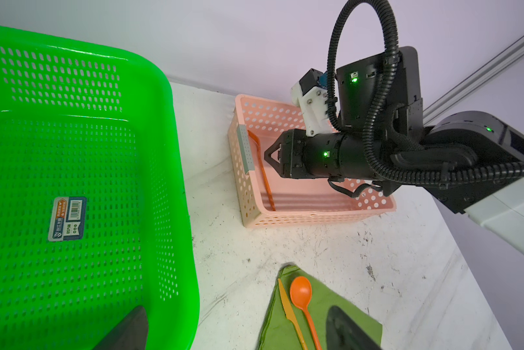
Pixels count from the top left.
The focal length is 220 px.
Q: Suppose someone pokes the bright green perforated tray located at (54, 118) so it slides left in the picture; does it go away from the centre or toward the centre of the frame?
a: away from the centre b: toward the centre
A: a
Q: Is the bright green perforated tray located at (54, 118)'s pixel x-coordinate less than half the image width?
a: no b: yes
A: b
